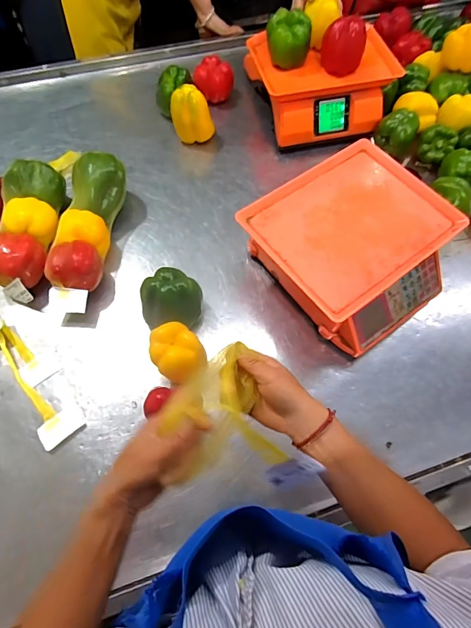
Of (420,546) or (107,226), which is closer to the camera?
(420,546)

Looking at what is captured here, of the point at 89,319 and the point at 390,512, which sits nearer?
the point at 390,512

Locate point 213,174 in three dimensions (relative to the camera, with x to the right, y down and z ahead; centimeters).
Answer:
(-4.7, -29.9, 78.6)

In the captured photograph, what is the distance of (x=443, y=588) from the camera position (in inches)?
8.48

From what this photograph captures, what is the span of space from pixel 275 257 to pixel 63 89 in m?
0.688

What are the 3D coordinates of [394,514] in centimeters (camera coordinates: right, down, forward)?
(15.7, 19.8, 36.2)

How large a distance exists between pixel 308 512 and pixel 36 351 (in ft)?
1.602

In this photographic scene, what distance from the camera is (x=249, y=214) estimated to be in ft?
1.917

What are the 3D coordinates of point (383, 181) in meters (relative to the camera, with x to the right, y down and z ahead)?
(0.249, -0.222, 0.618)

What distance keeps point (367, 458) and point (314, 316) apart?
28.3cm

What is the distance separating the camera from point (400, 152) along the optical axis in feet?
2.595

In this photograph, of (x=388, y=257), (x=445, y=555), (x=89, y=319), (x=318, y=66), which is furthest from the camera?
(x=318, y=66)

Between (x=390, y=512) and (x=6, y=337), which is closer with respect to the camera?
(x=390, y=512)

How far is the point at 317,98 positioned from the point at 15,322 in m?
0.713

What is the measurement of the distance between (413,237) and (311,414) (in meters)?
0.355

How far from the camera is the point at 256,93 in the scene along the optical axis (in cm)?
88.7

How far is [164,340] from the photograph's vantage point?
53.2 cm

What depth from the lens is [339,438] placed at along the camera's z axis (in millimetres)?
389

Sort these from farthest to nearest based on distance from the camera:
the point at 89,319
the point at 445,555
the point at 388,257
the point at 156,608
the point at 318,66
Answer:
1. the point at 318,66
2. the point at 89,319
3. the point at 388,257
4. the point at 445,555
5. the point at 156,608

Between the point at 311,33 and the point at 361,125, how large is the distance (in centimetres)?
20.7

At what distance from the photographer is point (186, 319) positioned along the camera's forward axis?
584 millimetres

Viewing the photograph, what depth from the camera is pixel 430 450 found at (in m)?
0.555

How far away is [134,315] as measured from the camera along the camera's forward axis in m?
0.636
